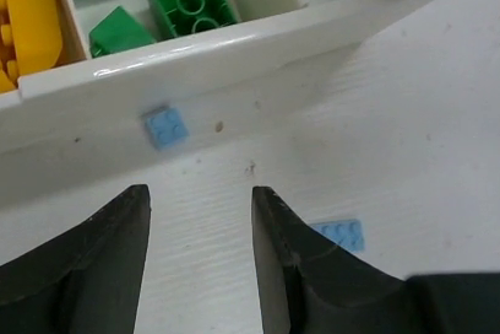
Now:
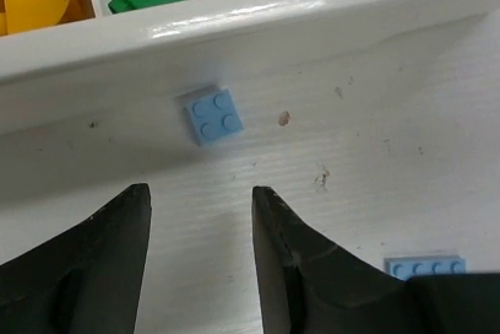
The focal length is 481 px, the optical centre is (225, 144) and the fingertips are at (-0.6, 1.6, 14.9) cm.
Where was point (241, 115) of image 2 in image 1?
[187, 125]
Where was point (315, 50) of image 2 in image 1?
[235, 75]
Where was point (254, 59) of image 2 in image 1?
[192, 82]
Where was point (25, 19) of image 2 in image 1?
[31, 63]
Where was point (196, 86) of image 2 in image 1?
[154, 106]
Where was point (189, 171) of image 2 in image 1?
[152, 169]
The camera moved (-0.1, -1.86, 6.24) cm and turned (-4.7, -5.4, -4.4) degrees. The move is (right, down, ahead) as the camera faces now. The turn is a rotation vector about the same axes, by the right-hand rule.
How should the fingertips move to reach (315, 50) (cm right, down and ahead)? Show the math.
Match in image 1: (235, 75)
Lens distortion: small
With the camera's turn undone = (235, 75) rotated by (4.7, 5.4, 4.4) degrees = (288, 36)
Disparity in x = 288 - 315 = -27 px
Pixels from centre = 288 - 225 = 63 px
Depth = (focal length * move right - pixels from centre * move ahead) / disparity = (481 * (-0.1) - 63 * 6.24) / (-27) = (-48.1 - 393.12) / (-27) = -441.22 / (-27) = 16.3 cm
Right of the camera = (x - centre x) * depth / focal length = (315 - 225) * 16.3 / 481 = 3.0 cm
Down from the camera = (y - centre y) * depth / focal length = (50 - 144) * 16.3 / 481 = -3.2 cm
From the fingertips = (right, down, depth) - fingertips = (3.0, -3.2, 16.3) - (-0.6, 1.6, 14.9) = (3.6, -4.8, 1.4) cm
Between the fingers? no
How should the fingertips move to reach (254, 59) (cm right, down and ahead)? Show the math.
Match in image 1: (192, 82)
Lens distortion: small
With the camera's turn undone = (192, 82) rotated by (4.7, 5.4, 4.4) degrees = (244, 41)
Disparity in y = 41 - 59 = -18 px
Pixels from centre = 41 - 144 = -103 px
Depth = (focal length * move down - pixels from centre * move ahead) / disparity = (481 * (-1.86) - (-103) * 6.24) / (-18) = (-894.66 - (-642.72)) / (-18) = -251.94 / (-18) = 14.0 cm
Right of the camera = (x - centre x) * depth / focal length = (254 - 225) * 14.0 / 481 = 0.8 cm
Down from the camera = (y - centre y) * depth / focal length = (59 - 144) * 14.0 / 481 = -2.5 cm
From the fingertips = (right, down, depth) - fingertips = (0.8, -2.5, 14.0) - (-0.6, 1.6, 14.9) = (1.4, -4.1, -0.9) cm
Between the fingers? no
